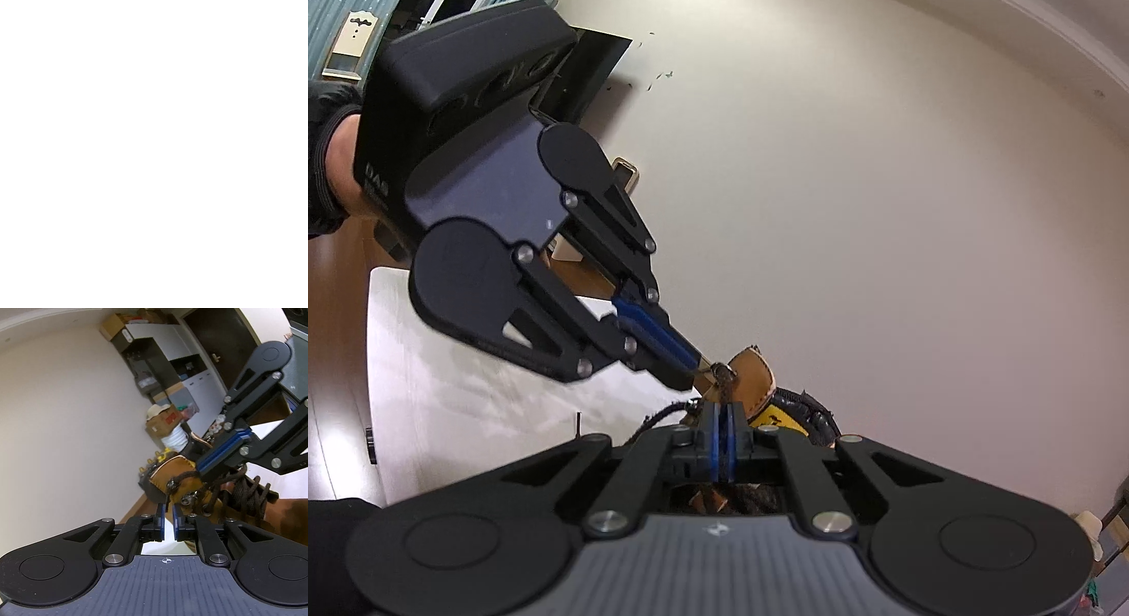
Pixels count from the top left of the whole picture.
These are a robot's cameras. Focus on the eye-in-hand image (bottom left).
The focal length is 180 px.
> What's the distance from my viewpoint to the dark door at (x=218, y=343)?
Looks like 2703mm.
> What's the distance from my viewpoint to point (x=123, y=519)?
Looks like 1973mm.
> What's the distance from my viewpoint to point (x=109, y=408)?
Looks like 2021mm.
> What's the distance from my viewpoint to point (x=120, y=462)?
Looks like 2043mm.
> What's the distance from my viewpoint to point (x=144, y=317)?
Looks like 2200mm.
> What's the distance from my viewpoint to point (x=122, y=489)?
Looks like 2015mm.
